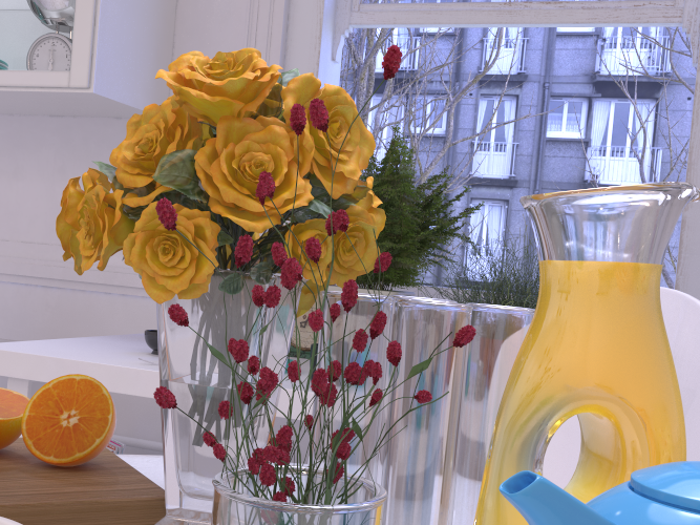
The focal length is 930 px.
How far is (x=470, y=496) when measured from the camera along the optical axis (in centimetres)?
58

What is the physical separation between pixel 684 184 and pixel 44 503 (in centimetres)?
46

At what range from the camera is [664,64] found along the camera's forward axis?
5570 mm

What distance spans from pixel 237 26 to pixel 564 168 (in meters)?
3.39

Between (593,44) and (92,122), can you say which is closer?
(92,122)

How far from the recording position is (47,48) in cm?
250

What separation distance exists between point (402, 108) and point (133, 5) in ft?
11.8

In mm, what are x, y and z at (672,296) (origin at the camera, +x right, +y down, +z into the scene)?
(384, 41, 1117)

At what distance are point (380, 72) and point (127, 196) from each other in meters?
5.67

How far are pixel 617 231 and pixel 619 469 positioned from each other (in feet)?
0.44

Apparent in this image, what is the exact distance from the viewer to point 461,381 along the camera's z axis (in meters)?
0.55

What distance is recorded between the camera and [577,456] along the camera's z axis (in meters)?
1.20

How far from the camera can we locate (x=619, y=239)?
20.1 inches

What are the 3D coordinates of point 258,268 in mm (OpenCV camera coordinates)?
(-60, 4, 609)

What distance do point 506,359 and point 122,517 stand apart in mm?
296

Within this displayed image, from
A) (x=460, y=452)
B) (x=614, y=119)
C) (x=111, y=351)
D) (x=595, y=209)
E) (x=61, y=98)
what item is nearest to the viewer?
(x=595, y=209)

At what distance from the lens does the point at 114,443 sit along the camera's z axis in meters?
2.45

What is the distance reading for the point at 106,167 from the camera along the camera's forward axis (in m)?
0.67

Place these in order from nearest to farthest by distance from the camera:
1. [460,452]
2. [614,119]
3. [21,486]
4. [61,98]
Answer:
[460,452], [21,486], [61,98], [614,119]

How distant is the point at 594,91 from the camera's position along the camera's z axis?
18.7 feet

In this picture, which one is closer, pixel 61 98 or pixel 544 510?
pixel 544 510

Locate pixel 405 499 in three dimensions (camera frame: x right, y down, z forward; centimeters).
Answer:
(3, 14, 54)

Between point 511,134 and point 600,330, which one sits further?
point 511,134
